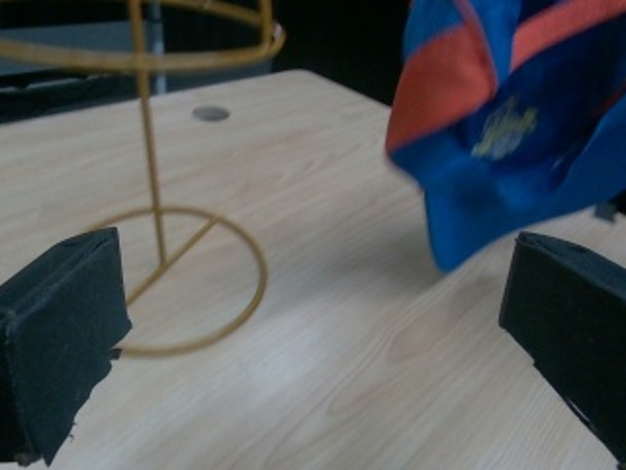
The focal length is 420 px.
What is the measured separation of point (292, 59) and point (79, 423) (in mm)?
1605

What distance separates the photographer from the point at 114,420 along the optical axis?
0.224m

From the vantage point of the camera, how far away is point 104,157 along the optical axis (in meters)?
0.432

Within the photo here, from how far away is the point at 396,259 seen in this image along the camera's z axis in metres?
0.375

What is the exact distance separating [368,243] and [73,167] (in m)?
0.303

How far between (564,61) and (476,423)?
20.6 centimetres

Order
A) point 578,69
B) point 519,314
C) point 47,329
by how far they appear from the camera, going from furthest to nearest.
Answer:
point 578,69 → point 519,314 → point 47,329

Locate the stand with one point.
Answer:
[153, 196]

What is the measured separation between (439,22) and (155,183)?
187mm

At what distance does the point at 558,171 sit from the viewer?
0.842ft

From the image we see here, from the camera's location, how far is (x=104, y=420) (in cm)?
22.3

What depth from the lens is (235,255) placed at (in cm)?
34.3

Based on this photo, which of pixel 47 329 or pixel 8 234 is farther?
pixel 8 234

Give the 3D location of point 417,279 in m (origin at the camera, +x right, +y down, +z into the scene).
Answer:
(0.085, 0.036, 0.359)

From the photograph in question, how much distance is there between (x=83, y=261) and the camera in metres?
0.073

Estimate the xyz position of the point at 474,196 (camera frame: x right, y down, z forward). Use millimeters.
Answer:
(98, -23, 271)

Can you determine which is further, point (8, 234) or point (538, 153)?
point (8, 234)

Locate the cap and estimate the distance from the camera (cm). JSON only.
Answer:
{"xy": [525, 118], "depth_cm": 24.6}

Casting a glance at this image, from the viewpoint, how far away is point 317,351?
0.284 metres
